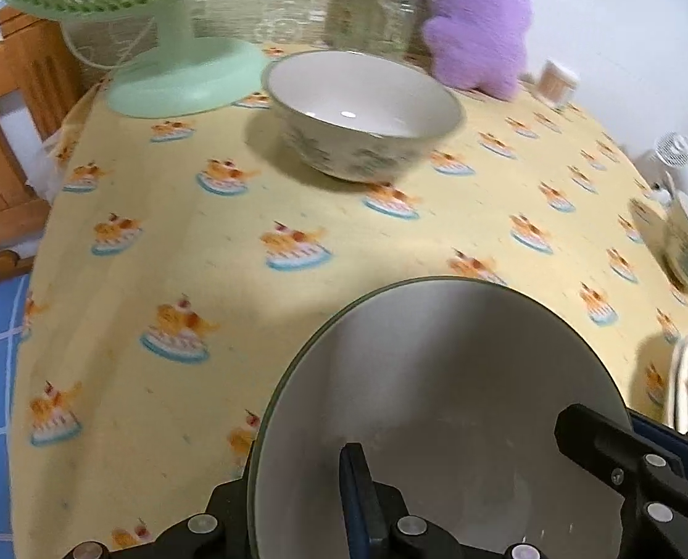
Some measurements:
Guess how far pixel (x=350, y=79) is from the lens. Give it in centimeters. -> 25.7cm.
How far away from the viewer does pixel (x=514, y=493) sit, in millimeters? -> 119mm.
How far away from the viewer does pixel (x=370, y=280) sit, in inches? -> 8.5in.
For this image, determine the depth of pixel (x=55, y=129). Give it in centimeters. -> 36.1cm.
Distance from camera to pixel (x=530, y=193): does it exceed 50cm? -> No.
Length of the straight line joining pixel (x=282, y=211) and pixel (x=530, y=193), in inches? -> 8.7in.
